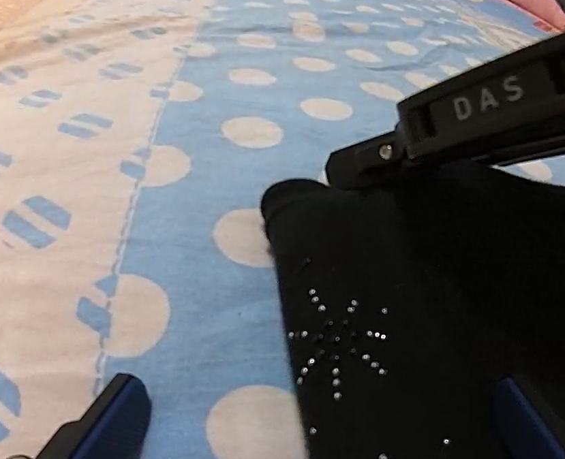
So how far away from us is the black pants seen at 440,382 in this picture? Roughly is fine. Don't guess: give n/a if it isn't shown. Roughly 4 in
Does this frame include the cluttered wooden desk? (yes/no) No
From the camera, how far is the blue polka-dot bedspread seen at 222,82? Roughly is fine. Don't guess: give n/a if it isn't shown. Roughly 10 in
